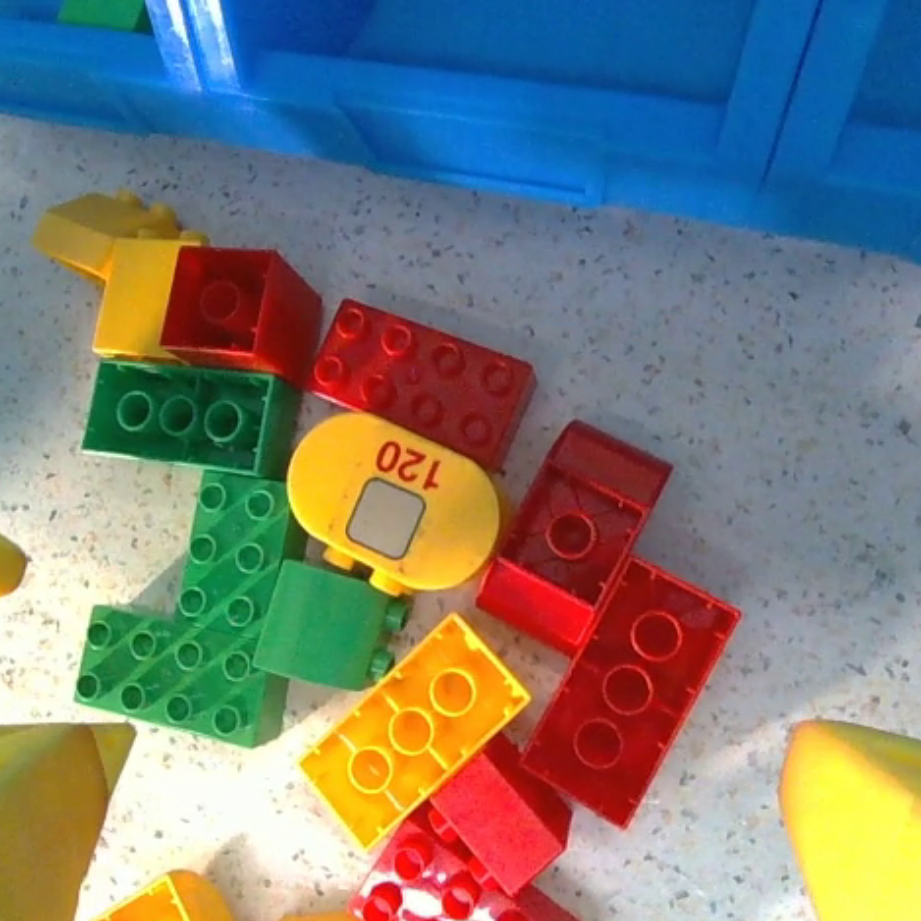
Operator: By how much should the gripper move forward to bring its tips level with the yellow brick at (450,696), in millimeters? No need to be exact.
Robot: Approximately 97 mm.
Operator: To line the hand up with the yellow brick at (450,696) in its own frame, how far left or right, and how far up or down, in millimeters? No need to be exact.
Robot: It's 4 mm to the right and 76 mm down.
